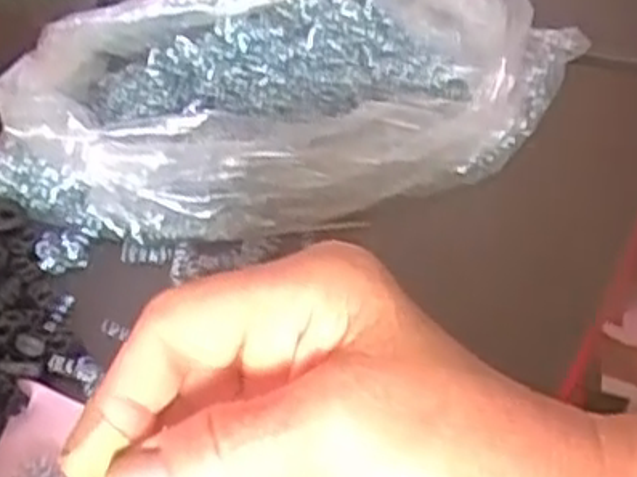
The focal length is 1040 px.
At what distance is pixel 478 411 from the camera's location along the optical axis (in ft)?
0.814

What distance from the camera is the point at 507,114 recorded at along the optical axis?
1.317 ft

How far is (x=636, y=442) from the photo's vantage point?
27.1cm

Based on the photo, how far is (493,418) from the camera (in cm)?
24.9

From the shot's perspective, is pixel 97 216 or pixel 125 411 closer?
pixel 125 411

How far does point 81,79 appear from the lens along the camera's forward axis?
45.3 centimetres

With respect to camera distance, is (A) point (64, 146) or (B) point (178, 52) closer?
(A) point (64, 146)

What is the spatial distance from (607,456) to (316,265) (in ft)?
0.289

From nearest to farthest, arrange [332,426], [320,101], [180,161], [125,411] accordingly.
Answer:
[332,426] → [125,411] → [180,161] → [320,101]

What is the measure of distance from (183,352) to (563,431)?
9.9cm

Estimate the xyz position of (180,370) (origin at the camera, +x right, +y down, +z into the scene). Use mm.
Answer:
(-36, 35, 274)

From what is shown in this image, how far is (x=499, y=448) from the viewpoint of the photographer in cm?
24.7

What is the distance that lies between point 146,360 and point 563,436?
10.8cm

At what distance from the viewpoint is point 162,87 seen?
44.6 centimetres

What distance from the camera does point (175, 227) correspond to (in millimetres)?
407

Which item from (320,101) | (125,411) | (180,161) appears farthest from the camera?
(320,101)

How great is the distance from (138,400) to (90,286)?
5.65 inches

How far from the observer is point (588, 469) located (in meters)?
0.259

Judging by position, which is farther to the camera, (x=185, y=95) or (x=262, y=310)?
(x=185, y=95)

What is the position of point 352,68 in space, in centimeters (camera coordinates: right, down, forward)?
(1.4, -7.2, 44.2)

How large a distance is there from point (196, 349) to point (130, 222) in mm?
156

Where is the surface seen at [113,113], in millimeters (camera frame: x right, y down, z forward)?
(-86, -53, 437)

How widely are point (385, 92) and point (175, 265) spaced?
112 millimetres
